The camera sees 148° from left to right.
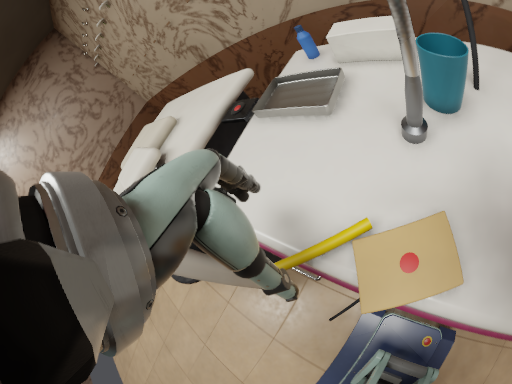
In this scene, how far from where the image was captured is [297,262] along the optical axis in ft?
0.869

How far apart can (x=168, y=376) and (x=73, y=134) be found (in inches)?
118.57

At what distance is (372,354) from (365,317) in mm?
190

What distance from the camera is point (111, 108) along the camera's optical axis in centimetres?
202.6

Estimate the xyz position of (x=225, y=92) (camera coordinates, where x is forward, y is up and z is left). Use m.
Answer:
(0.628, 0.348, 0.107)

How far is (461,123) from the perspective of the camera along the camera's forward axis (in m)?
0.191

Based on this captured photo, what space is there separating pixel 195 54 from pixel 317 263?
1.512 meters

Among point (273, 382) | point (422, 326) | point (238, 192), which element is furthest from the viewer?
point (273, 382)

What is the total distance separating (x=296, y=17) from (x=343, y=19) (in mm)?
217

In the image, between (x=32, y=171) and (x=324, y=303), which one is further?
(x=32, y=171)

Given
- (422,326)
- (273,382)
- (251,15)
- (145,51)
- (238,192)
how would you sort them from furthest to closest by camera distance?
(145,51), (273,382), (251,15), (422,326), (238,192)

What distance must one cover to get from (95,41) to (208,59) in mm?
1620

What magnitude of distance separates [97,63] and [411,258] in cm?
329.7

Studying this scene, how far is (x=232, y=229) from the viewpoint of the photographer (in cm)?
9.2

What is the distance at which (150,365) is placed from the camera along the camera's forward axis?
1.365 metres

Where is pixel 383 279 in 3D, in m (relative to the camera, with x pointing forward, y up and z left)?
(0.189, -0.106, -0.154)

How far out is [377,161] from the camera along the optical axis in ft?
0.894

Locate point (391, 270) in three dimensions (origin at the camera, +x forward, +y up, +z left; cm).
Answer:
(18.8, -9.5, -16.4)

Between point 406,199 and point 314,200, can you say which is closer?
point 406,199

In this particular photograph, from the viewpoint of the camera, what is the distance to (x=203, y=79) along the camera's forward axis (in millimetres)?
1421

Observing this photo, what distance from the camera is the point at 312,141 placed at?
37.0 cm

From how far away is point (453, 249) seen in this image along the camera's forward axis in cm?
14.6

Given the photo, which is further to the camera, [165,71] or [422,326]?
[165,71]
